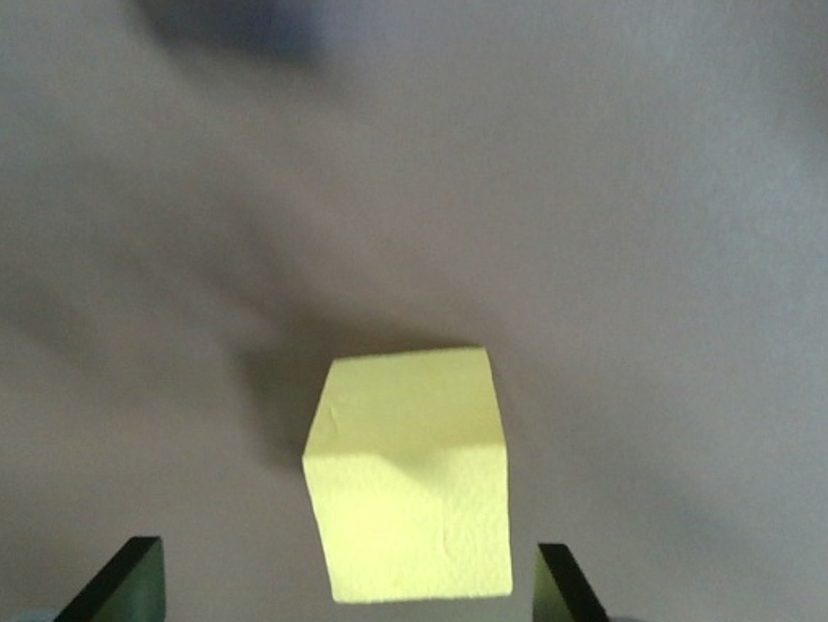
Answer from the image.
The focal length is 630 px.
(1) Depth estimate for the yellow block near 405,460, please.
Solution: 0.171 m
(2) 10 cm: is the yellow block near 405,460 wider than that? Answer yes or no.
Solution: no
